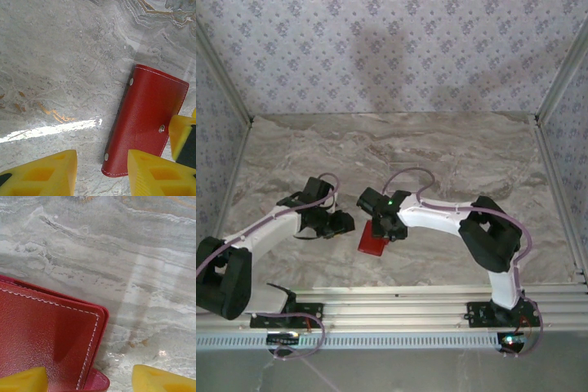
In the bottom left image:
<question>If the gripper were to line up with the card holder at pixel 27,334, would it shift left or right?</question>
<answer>Left</answer>
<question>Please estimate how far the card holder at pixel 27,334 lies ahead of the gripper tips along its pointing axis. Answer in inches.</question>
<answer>0.3 inches</answer>
